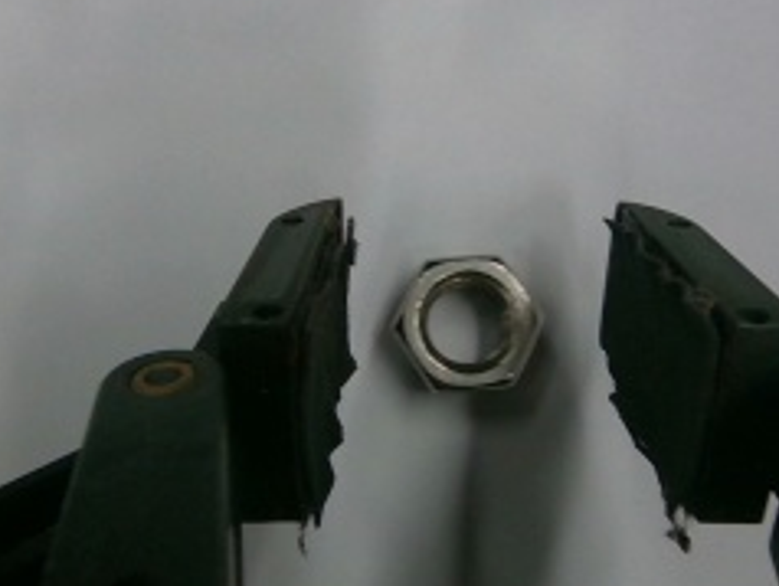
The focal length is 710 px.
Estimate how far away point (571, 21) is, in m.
0.13
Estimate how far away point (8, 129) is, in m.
0.12
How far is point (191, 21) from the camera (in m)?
0.13
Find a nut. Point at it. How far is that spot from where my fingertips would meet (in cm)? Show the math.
Where the fingertips would meet: at (473, 283), depth ~ 11.4 cm
Nut: at (450, 276), depth ~ 11.4 cm
Forward = object depth - fingertip depth = 11.4 - 11.4 = 0.0 cm
Right of the fingertips ~ -0.4 cm
Down from the fingertips ~ -0.1 cm
Total distance = sqrt(forward**2 + right**2 + down**2) = sqrt(0.0**2 + (-0.4)**2 + (-0.1)**2) = 0.4 cm
